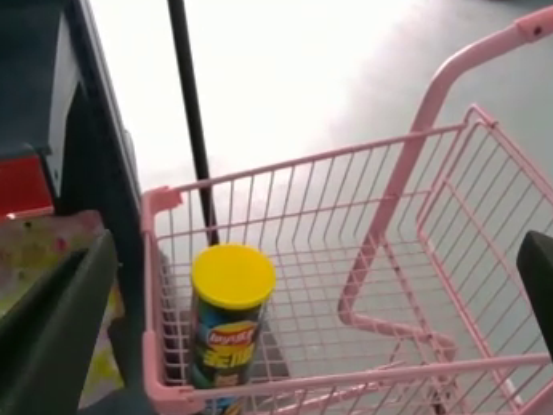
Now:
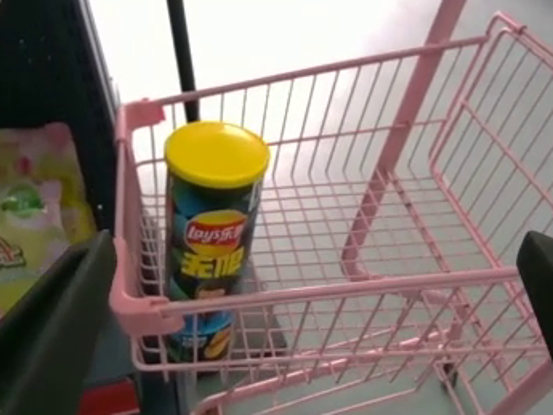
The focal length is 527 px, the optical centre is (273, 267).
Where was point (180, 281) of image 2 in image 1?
[202, 369]
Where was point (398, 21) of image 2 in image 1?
[393, 45]
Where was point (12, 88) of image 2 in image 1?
hidden
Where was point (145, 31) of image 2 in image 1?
[152, 62]
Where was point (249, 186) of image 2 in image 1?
[258, 305]
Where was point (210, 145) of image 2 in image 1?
[228, 271]
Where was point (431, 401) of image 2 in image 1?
out of view
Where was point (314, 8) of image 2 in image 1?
[315, 38]
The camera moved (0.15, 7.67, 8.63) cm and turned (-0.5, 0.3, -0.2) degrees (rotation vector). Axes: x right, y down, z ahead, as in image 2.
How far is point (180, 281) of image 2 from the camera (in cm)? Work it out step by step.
Same point in image 1: (202, 369)
Lens distortion: small
With the camera's turn undone = (202, 369) rotated by (0.5, -0.3, 0.2) degrees = (199, 364)
Parallax in y = 364 - 281 = 83 px
Pixels from centre = 364 - 267 = 97 px
Depth = (focal length * move down - pixels from centre * move ahead) / parallax = (527 * 7.67 - 97 * 8.63) / 83 = (4042.09 - 837.11) / 83 = 3204.98 / 83 = 38.6 cm
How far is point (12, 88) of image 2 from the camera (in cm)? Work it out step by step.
Same point in image 1: hidden, so can't triangulate
Depth by eye ≈ 55.0 cm
